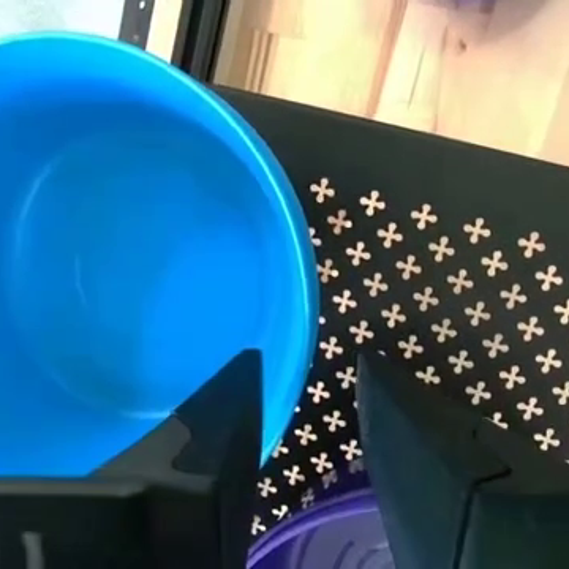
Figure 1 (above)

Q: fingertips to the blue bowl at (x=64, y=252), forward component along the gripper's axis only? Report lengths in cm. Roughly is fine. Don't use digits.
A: six centimetres
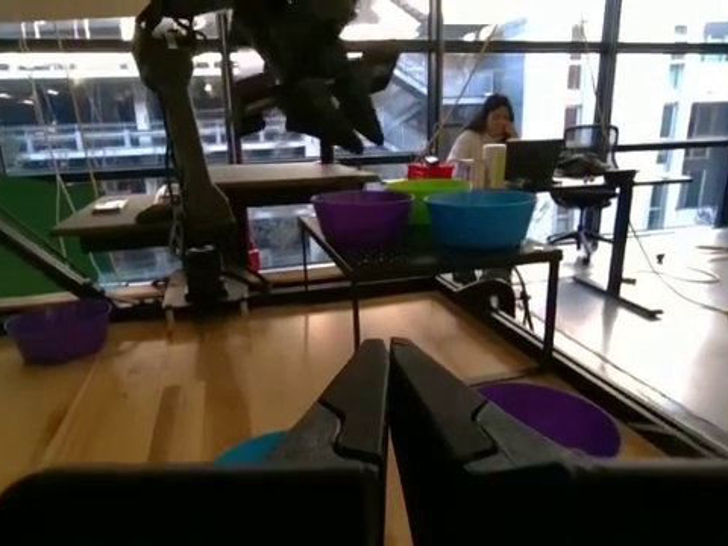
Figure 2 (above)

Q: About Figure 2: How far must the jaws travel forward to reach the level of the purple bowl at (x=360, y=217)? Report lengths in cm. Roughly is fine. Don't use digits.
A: forty-two centimetres
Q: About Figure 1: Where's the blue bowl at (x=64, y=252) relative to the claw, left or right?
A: left
